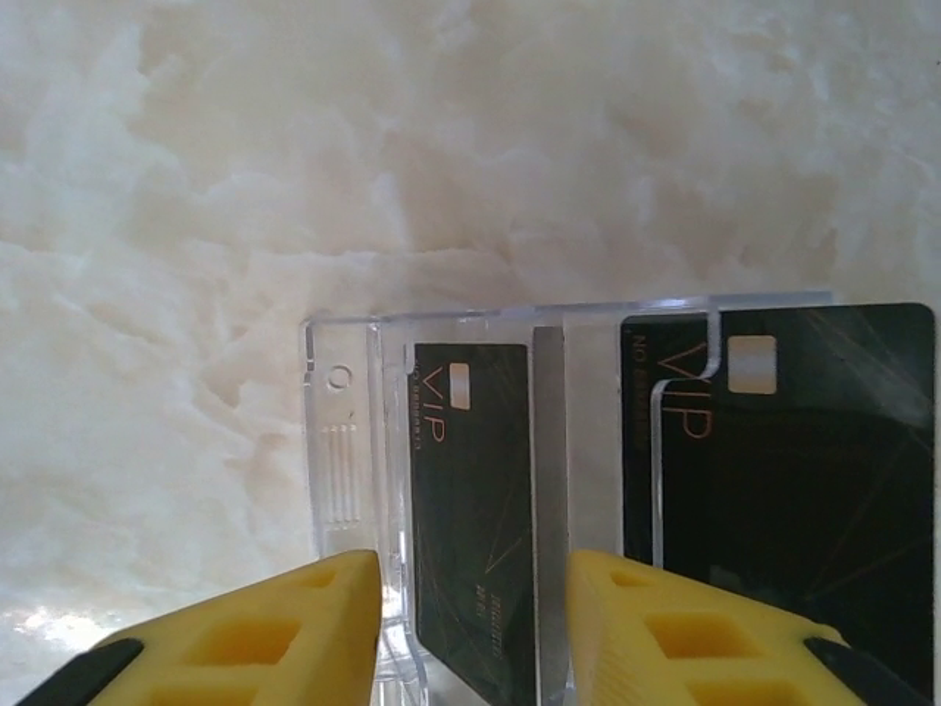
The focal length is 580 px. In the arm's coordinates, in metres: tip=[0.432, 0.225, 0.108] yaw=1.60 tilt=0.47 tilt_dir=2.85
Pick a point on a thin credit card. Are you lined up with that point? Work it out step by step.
Thin credit card: pixel (468, 389)
Where the gripper would land: (441, 501)
Gap right in the picture: about 0.006 m
Gap up in the picture: about 0.029 m
Picture right, in the arm's axes = (cos(yaw), sin(yaw)) = (cos(1.60), sin(1.60)) = (-0.029, 1.000)
Picture up, in the arm's axes = (-sin(yaw), cos(yaw)) = (-1.000, -0.029)
Move = gap right * picture right + gap up * picture up = 0.006 * (-0.029, 1.000) + 0.029 * (-1.000, -0.029) = (-0.029, 0.005) m
Target = tip + move = (0.432, 0.225) + (-0.029, 0.005) = (0.403, 0.230) m
Length of the move = sqrt((-0.029)^2 + 0.005^2) = 0.029 m
Lined up (within 0.02 m)? 0.029 >= 0.02, so no
